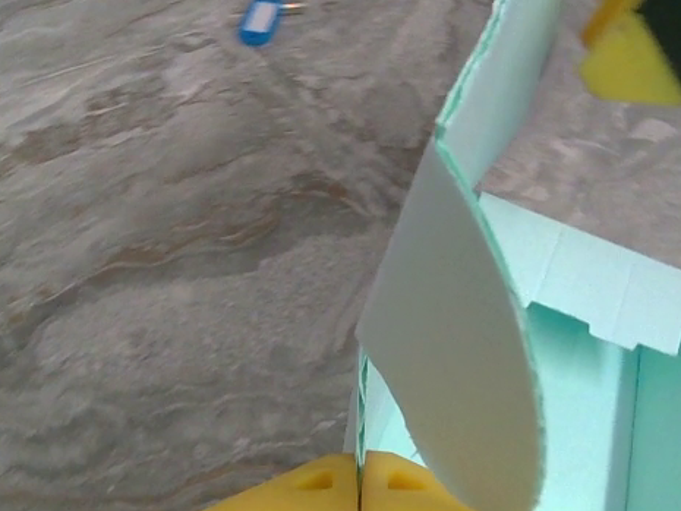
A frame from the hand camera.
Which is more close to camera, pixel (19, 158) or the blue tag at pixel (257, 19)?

pixel (19, 158)

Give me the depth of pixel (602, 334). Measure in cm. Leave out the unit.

22.0

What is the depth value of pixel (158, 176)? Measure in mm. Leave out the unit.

304

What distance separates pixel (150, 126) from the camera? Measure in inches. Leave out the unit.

12.8

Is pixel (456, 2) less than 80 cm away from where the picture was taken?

yes

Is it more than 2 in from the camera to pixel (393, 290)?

yes

